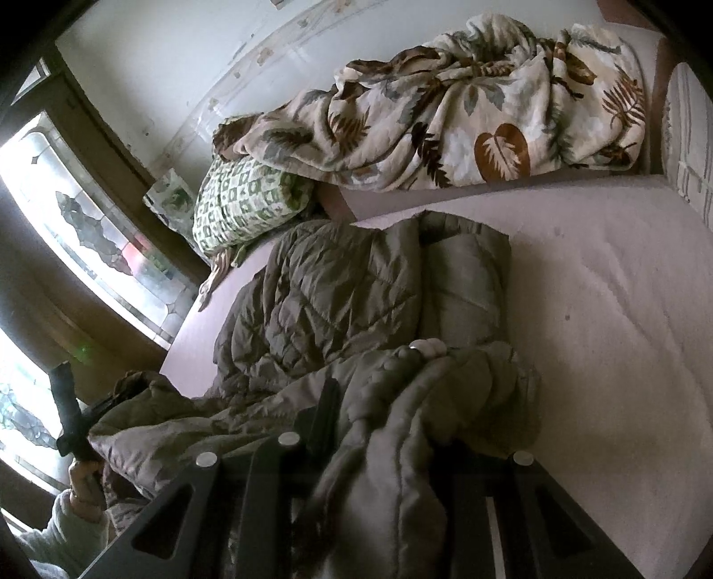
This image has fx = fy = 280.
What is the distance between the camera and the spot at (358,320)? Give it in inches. About 11.5 in
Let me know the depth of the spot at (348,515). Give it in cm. About 6.4 cm
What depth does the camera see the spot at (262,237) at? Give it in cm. About 80.7 cm
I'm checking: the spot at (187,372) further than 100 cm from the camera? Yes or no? No
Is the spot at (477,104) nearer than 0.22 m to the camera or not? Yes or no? No
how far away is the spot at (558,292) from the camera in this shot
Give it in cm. About 28.2 cm
